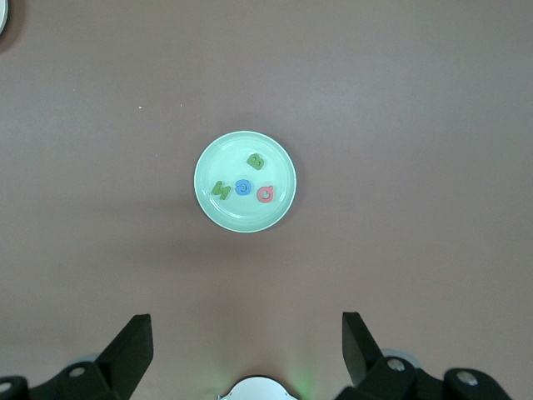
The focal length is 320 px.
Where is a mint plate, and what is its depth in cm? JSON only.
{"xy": [224, 167], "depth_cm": 64.1}
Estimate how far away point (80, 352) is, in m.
0.727
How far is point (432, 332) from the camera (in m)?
0.694
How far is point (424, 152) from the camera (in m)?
0.628
